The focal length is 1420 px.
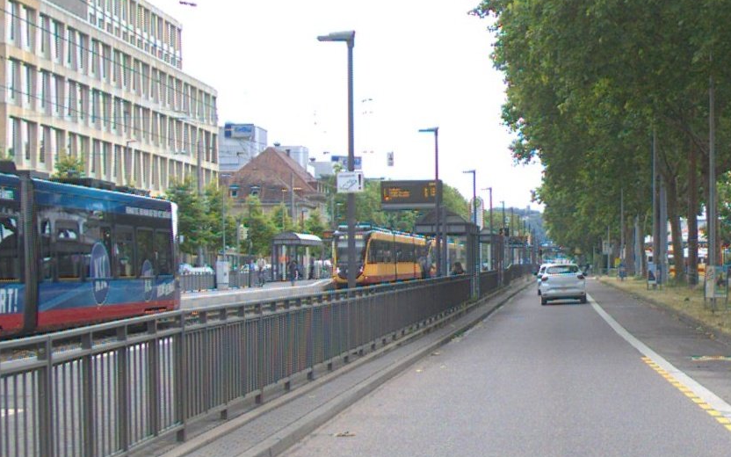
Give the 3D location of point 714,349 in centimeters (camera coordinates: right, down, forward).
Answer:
(660, 218, 2631)

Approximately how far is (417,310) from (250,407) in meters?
15.0

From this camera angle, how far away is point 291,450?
1183 centimetres

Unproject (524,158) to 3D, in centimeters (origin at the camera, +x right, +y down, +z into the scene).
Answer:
(660, -277, 5890)

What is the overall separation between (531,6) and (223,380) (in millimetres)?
23525

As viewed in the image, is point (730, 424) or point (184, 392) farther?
point (730, 424)

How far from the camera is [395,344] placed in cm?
2489

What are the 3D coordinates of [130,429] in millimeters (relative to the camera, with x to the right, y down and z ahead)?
(-1552, 1282, 9768)

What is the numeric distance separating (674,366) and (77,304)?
15.3 metres

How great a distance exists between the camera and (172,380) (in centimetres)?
1090

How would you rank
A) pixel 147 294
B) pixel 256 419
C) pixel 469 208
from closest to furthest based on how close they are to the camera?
pixel 256 419 < pixel 147 294 < pixel 469 208

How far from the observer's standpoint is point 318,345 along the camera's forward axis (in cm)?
1709

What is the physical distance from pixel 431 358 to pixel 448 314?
12.2 metres

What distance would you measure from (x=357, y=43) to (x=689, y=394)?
758 cm

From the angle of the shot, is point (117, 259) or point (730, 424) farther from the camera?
point (117, 259)

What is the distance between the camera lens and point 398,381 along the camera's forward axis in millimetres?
19235

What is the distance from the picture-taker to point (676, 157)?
74126 mm

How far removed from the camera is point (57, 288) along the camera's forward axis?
31390mm

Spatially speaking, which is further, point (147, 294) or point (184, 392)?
point (147, 294)

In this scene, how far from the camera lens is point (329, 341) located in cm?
1798

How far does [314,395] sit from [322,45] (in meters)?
7.01

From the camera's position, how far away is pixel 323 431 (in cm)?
1341

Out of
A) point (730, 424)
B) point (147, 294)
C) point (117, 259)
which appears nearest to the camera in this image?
point (730, 424)
